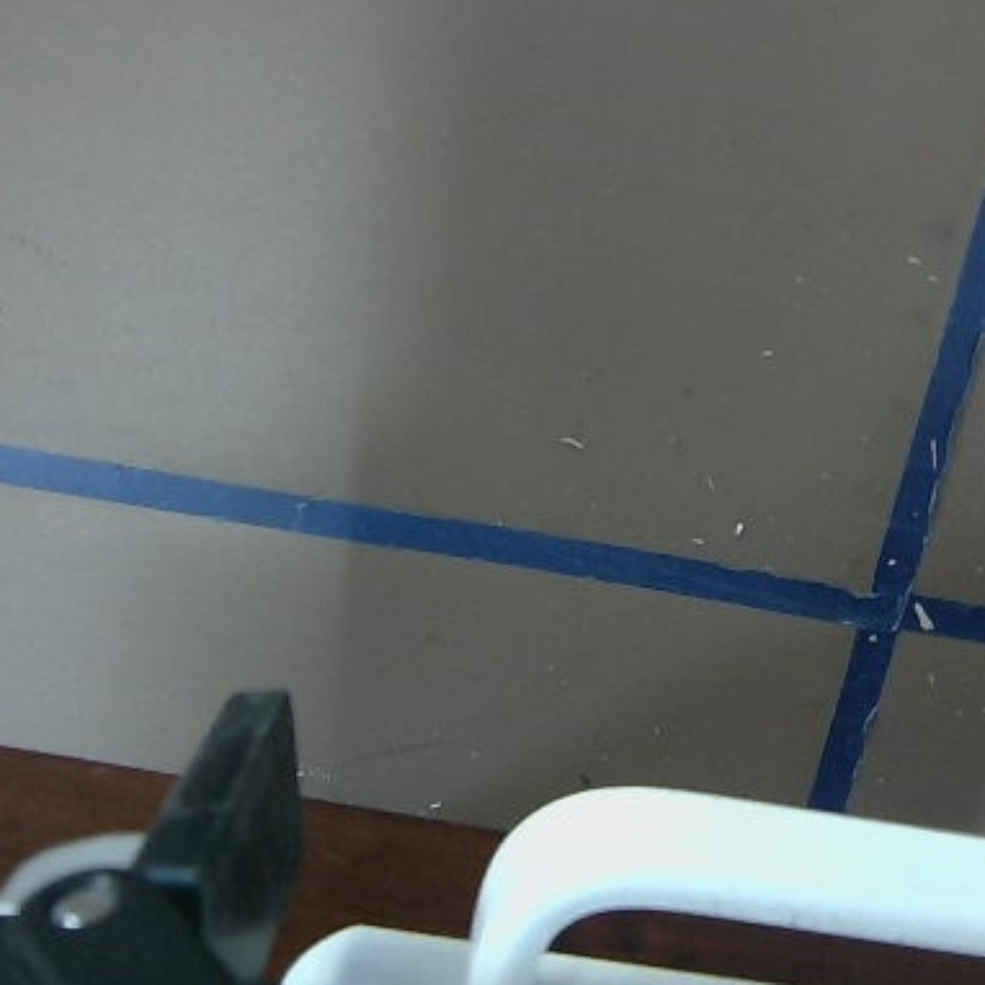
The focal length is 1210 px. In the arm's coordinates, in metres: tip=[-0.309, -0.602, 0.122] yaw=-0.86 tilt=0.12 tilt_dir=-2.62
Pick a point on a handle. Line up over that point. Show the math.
Handle: pixel (759, 862)
Spot straight below the gripper: (643, 411)
Error right in the image ≈ 0.018 m
Error up in the image ≈ -0.046 m
Image right, in the arm's axes = (cos(yaw), sin(yaw)) = (cos(-0.86), sin(-0.86)) = (0.652, -0.758)
Image up, in the arm's axes = (-sin(yaw), cos(yaw)) = (0.758, 0.652)
Move = error right × image right + error up × image up = 0.018 × (0.652, -0.758) + (-0.046) × (0.758, 0.652) = (-0.023, -0.044) m
New position = tip + move = (-0.309, -0.602) + (-0.023, -0.044) = (-0.332, -0.646) m
Distance to move = √((-0.023)² + (-0.044)²) = 0.050 m
Lined up before moving (within 0.02 m)? 0.050 ≥ 0.02, so no
